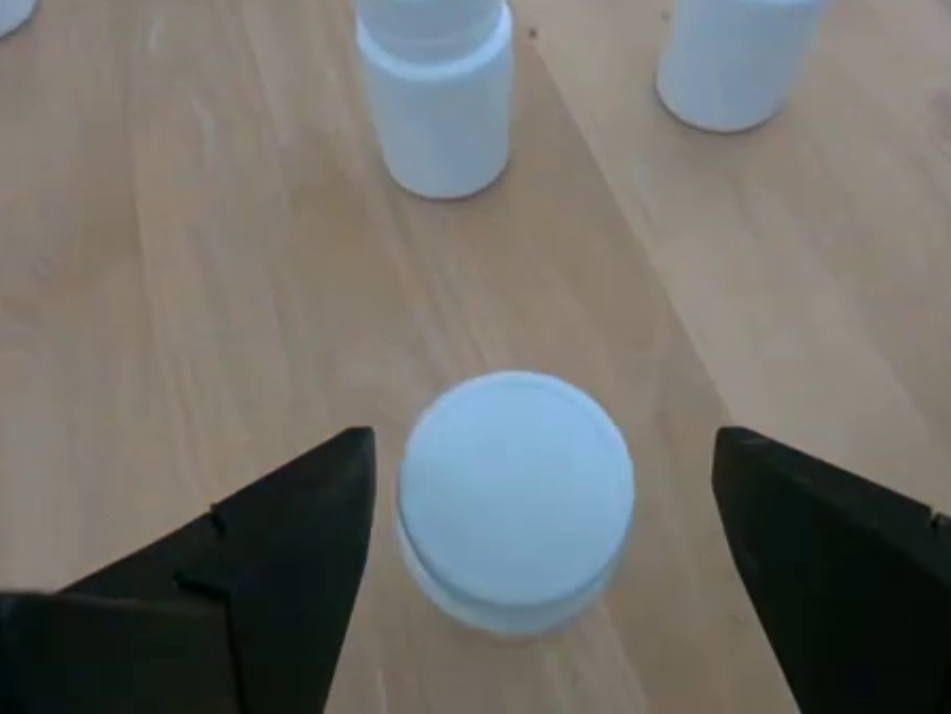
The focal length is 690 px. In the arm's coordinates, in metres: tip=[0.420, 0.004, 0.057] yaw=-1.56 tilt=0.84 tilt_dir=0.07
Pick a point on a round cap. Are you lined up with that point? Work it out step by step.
Round cap: pixel (517, 467)
Where the gripper would land if it went straight down: (540, 452)
Gap right in the picture ~ -0.004 m
Gap up in the picture ~ -0.005 m
Picture right, in the arm's axes = (cos(yaw), sin(yaw)) = (cos(-1.56), sin(-1.56)) = (0.011, -1.000)
Picture up, in the arm's axes = (-sin(yaw), cos(yaw)) = (1.000, 0.011)
Move = gap right * picture right + gap up * picture up = -0.004 * (0.011, -1.000) + (-0.005) * (1.000, 0.011) = (-0.005, 0.004) m
Target = tip + move = (0.420, 0.004) + (-0.005, 0.004) = (0.415, 0.008) m
Distance to move = sqrt((-0.005)**2 + 0.004**2) = 0.006 m
Lined up (within 0.02 m)? 0.006 < 0.02, so yes
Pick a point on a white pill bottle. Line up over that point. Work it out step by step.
White pill bottle: pixel (433, 11)
Where the gripper would land if it went straight down: (540, 452)
Gap right in the picture ~ -0.021 m
Gap up in the picture ~ 0.098 m
Picture right, in the arm's axes = (cos(yaw), sin(yaw)) = (cos(-1.56), sin(-1.56)) = (0.011, -1.000)
Picture up, in the arm's axes = (-sin(yaw), cos(yaw)) = (1.000, 0.011)
Move = gap right * picture right + gap up * picture up = -0.021 * (0.011, -1.000) + 0.098 * (1.000, 0.011) = (0.098, 0.022) m
Target = tip + move = (0.420, 0.004) + (0.098, 0.022) = (0.518, 0.026) m
Distance to move = sqrt(0.098**2 + 0.022**2) = 0.100 m
Lined up before moving (within 0.02 m)? 0.100 >= 0.02, so no
